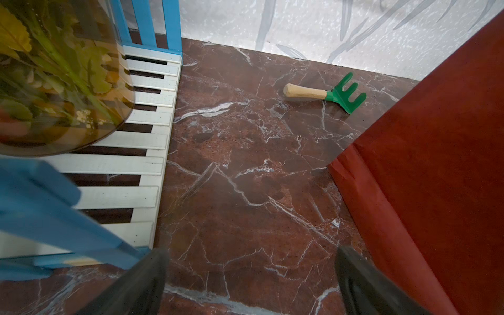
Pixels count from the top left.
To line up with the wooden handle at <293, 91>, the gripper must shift right.
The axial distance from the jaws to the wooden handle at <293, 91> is 264 mm.
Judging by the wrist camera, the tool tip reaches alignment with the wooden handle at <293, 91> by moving up.
